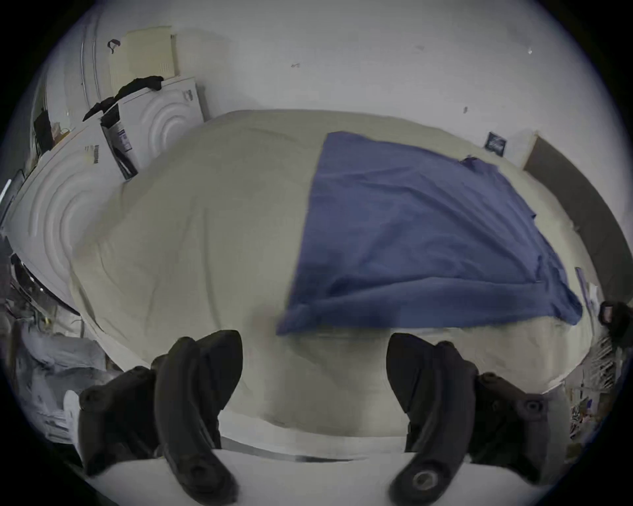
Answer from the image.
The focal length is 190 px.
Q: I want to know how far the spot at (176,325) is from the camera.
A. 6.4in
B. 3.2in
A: A
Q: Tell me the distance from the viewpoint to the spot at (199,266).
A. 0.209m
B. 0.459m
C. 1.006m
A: A
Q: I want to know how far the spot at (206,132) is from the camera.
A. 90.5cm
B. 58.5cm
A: B
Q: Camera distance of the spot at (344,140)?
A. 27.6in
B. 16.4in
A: B
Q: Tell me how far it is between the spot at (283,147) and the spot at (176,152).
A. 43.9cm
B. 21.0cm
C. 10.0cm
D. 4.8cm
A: A
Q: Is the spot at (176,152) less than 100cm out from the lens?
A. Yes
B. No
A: A
